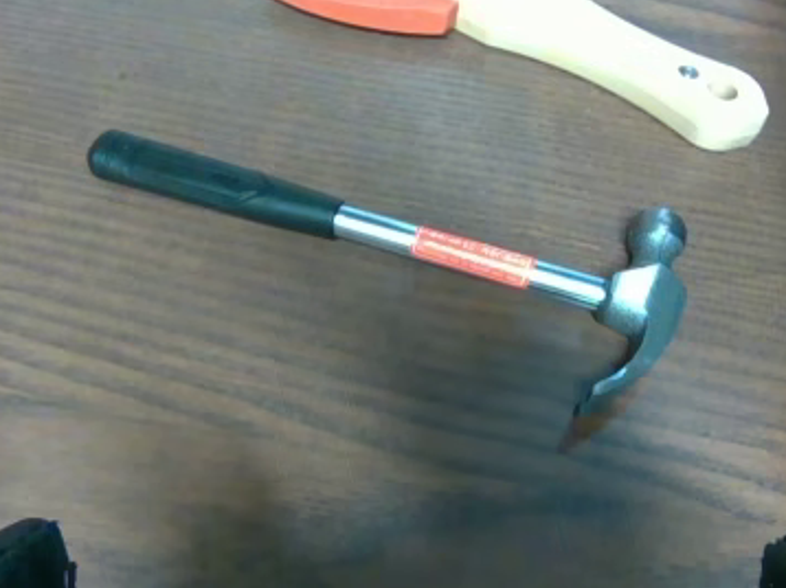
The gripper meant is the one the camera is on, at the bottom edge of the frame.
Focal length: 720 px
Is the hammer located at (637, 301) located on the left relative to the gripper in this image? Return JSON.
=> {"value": false}
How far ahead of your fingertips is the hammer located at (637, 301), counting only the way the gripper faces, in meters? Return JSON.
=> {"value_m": 0.107}
